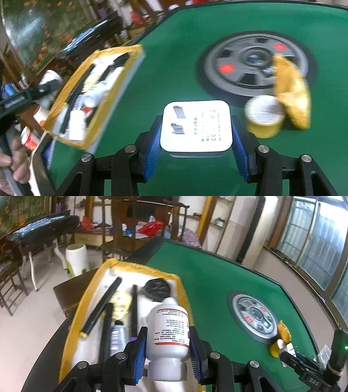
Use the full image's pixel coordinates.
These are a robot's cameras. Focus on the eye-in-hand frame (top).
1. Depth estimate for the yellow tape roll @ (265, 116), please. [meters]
Around 0.140 m.
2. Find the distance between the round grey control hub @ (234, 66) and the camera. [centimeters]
Somewhere near 25.6 cm.
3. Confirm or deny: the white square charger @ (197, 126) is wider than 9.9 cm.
No
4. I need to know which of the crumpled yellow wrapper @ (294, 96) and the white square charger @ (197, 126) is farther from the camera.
The crumpled yellow wrapper sits farther back.
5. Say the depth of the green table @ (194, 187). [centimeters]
Approximately 13.2 cm.
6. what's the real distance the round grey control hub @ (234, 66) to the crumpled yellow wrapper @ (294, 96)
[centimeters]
Roughly 13.8 cm in a straight line.
